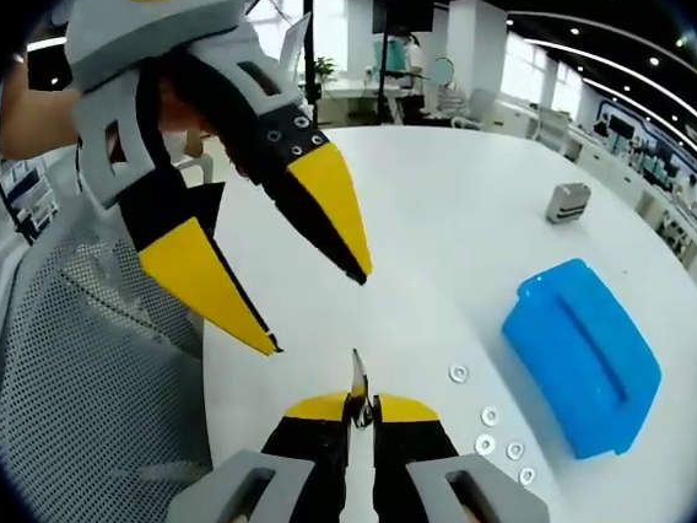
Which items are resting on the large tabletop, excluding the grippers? A blue plastic object, several small rings and a small grey block
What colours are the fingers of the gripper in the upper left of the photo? Yellow and black
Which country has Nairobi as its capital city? Kenya
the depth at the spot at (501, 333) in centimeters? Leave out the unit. 19.5
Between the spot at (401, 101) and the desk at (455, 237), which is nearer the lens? desk at (455, 237)
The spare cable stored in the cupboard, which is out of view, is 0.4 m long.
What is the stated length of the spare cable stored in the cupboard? 0.4 m
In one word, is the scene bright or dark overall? Bright
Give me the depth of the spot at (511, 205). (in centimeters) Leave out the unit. 36.0
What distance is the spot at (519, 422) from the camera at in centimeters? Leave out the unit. 13.5
